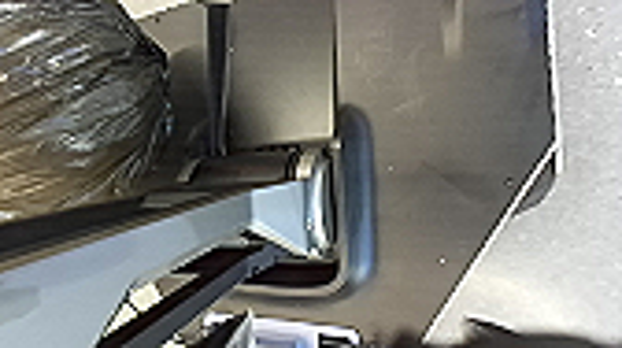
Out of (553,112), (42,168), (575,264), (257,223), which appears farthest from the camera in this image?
(575,264)

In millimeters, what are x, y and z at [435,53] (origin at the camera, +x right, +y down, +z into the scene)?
(139, -135, 374)

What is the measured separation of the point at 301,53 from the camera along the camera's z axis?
0.47m

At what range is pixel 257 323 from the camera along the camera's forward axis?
433mm

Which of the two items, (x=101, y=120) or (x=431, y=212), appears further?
(x=431, y=212)

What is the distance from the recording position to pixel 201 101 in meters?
0.48

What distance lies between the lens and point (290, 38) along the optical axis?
48.2 centimetres

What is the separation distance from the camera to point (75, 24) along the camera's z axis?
0.28 meters

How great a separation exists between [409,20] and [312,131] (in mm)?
176

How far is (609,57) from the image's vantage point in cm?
55.2

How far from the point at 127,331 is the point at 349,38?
0.37m

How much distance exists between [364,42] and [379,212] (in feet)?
0.67

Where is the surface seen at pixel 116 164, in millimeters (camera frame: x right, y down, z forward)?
(-183, -9, 316)

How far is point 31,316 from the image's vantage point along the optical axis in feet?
0.38

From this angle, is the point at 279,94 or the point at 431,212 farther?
the point at 279,94

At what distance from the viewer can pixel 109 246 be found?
0.14 metres

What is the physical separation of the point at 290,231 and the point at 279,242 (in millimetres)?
16

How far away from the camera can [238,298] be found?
0.44m

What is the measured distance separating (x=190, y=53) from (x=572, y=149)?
2.118 feet

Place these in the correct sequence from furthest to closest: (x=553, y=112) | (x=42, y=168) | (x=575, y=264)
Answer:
(x=575, y=264) → (x=553, y=112) → (x=42, y=168)

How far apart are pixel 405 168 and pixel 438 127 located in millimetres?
57

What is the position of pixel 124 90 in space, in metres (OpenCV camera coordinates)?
(-0.172, -0.077, 0.308)

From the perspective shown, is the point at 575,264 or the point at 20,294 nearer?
the point at 20,294
